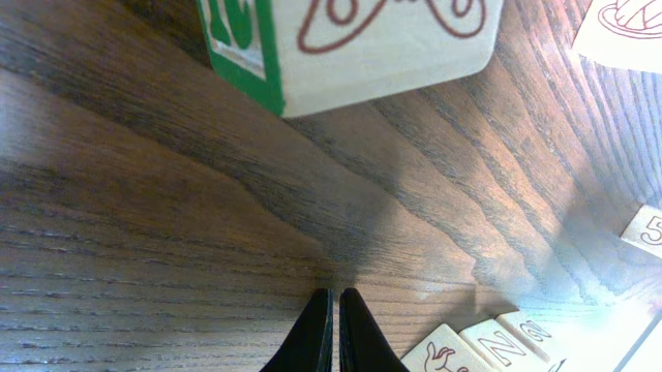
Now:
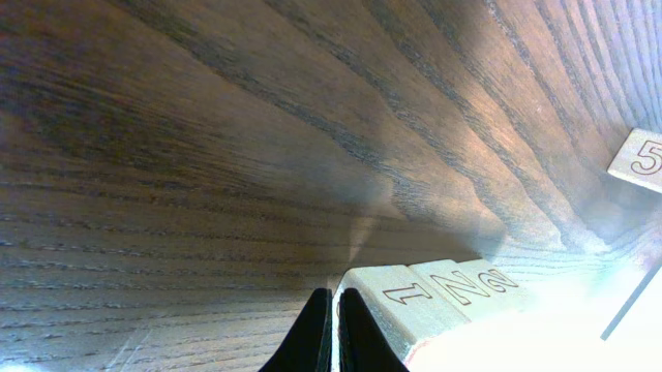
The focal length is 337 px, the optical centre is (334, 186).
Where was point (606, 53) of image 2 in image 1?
[624, 158]
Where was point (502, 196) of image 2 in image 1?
[541, 263]
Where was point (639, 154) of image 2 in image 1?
[648, 227]
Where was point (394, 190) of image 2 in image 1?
[475, 265]
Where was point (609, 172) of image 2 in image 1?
[622, 238]
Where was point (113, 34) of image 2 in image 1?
[372, 198]
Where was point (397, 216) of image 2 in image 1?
[473, 282]
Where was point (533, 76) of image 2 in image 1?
[572, 181]
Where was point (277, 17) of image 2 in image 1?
[442, 176]
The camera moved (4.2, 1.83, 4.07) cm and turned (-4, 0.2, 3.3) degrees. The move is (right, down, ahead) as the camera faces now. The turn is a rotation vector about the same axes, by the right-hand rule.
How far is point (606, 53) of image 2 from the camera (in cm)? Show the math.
Same point in image 1: (624, 158)
Lens distortion: small
Without the rotation = (624, 158) rotated by (4, -0.2, -3.3) degrees = (622, 117)
Shift in y = 117 - 53 = 64 px
Pixels from centre = 117 - 186 = -69 px
Depth = (focal length × move down - pixels from centre × move ahead) / shift = (337 × 1.83 - (-69) × 4.07) / 64 = (616.71 - (-280.83)) / 64 = 897.54 / 64 = 14.0 cm
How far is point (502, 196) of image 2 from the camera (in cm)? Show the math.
Same point in image 1: (541, 263)
Lens distortion: small
Without the rotation = (541, 263) rotated by (4, -0.2, -3.3) degrees = (540, 227)
Shift in x = 540 - 502 = 38 px
Pixels from centre = 540 - 334 = 206 px
Depth = (focal length × move right - pixels from centre × move ahead) / shift = (337 × 4.2 - 206 × 4.07) / 38 = (1415.4 - 838.42) / 38 = 576.98 / 38 = 15.2 cm
